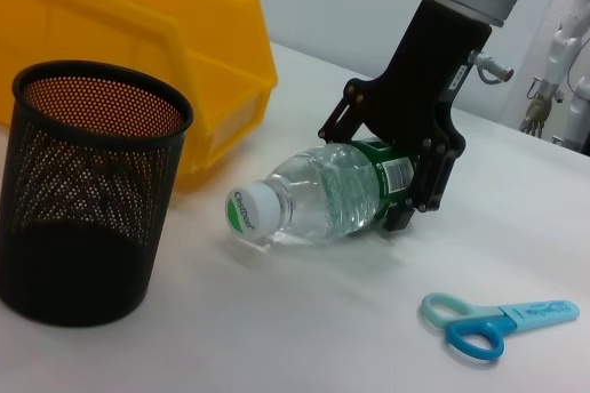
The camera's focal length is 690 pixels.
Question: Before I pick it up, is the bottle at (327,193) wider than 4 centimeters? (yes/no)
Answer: yes

